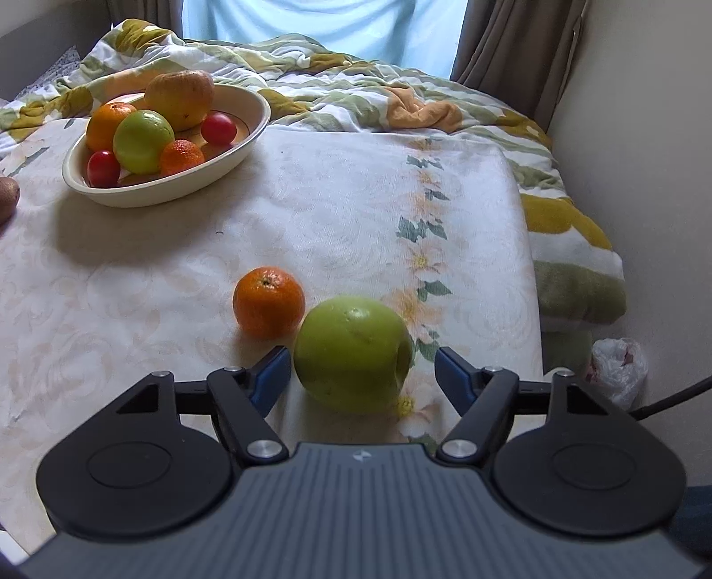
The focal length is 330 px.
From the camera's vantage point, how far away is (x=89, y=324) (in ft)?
0.485

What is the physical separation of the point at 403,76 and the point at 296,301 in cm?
104.8

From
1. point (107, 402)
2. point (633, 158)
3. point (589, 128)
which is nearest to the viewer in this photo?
point (107, 402)

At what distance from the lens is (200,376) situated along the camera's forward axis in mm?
147

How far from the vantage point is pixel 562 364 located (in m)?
0.470

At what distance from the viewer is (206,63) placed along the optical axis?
735mm

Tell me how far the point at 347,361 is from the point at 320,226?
129mm

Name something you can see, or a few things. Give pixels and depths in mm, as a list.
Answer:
- green apple (354, 354): 112 mm
- small orange (268, 302): 150 mm
- white plastic bag (616, 365): 483 mm

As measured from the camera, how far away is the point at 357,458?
5.5 centimetres

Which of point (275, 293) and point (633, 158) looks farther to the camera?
point (633, 158)

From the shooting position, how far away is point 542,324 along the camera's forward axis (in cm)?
41.4

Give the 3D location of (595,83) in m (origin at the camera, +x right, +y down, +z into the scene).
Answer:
(0.743, -0.603, 0.717)

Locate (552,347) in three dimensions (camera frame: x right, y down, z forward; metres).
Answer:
(0.305, 0.117, 0.454)

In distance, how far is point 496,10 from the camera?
848mm

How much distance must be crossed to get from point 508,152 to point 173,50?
968 mm

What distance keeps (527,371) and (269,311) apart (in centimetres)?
13.9

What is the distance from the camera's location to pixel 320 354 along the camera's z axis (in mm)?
115

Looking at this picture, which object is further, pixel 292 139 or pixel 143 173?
pixel 292 139
